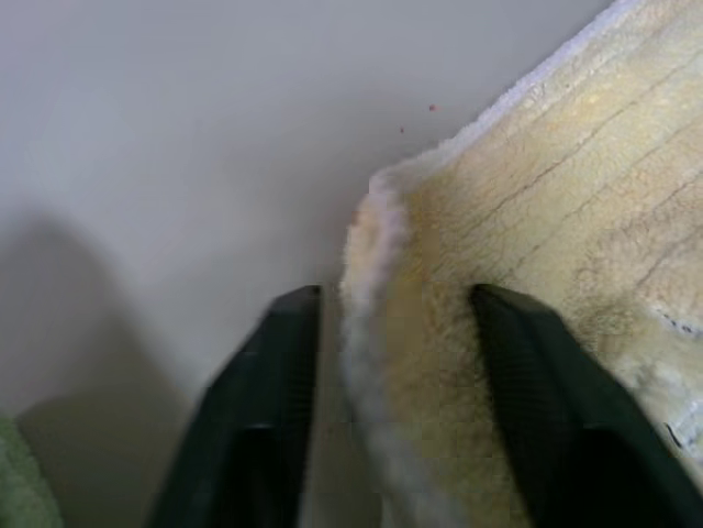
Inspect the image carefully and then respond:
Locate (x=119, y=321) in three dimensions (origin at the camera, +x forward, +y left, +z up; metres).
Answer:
(0.111, 0.060, -0.015)

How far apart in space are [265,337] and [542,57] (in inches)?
4.13

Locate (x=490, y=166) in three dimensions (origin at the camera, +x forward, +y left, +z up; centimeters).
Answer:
(11.0, -3.5, 2.5)

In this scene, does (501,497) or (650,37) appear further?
(650,37)

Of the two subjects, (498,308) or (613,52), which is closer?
(498,308)

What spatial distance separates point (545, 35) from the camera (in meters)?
0.121

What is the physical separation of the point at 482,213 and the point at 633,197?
0.038 m

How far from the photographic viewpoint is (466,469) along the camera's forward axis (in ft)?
0.260

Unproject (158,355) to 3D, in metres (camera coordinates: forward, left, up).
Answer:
(0.107, 0.048, -0.023)

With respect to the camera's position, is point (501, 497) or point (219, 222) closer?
point (501, 497)

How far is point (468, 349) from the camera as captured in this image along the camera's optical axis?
93 millimetres

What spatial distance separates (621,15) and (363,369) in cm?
11.9

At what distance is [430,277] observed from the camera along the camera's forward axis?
0.098 metres

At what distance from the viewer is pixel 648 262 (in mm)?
99

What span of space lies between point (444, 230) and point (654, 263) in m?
0.049

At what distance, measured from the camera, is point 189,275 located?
0.113 m

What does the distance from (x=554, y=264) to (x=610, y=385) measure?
41 millimetres

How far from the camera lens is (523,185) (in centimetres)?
10.8

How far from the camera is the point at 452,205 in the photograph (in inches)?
4.14

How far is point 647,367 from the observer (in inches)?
3.52

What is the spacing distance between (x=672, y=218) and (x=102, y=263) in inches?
5.70
